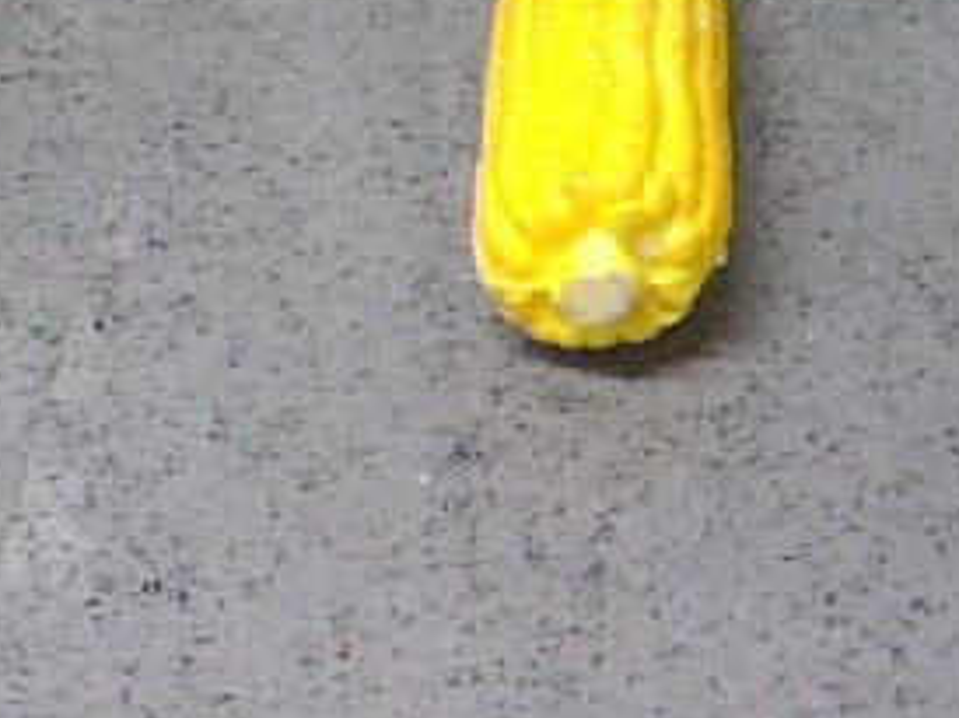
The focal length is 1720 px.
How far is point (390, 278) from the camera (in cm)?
36.0
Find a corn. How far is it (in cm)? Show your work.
Position in the image: (603, 180)
Edge pixels: (491, 52), (726, 52)
Apparent size = 726 - 491 = 235 px
Real size ≈ 4.6 cm
Distance from the camera = focal length × real size / apparent size = 1720 × 4.6 / 235 = 33.7 cm
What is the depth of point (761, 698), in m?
0.29
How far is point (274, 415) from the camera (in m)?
0.34
